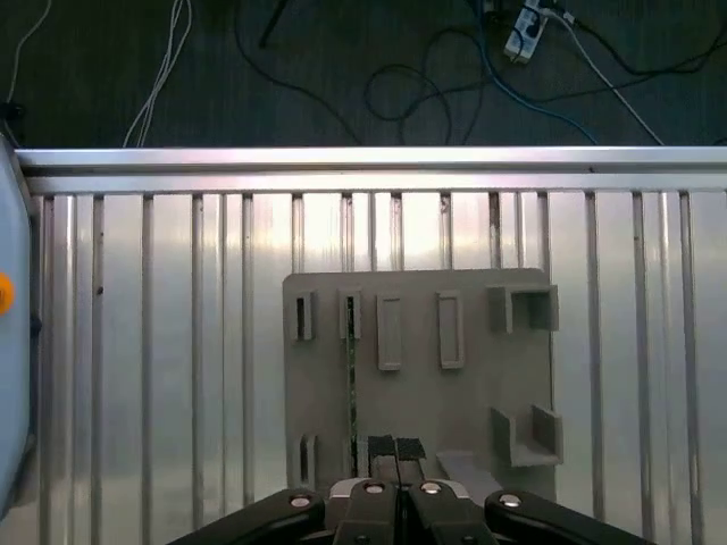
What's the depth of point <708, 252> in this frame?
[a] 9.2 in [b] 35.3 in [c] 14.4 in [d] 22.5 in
[c]
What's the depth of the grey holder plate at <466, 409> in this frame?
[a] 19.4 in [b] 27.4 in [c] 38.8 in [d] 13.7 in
[d]
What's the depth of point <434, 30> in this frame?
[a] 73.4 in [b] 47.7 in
[b]
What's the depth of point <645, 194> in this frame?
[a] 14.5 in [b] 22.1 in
[a]
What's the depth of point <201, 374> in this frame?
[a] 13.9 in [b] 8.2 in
[a]
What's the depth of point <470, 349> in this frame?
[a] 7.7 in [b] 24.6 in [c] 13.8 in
[c]
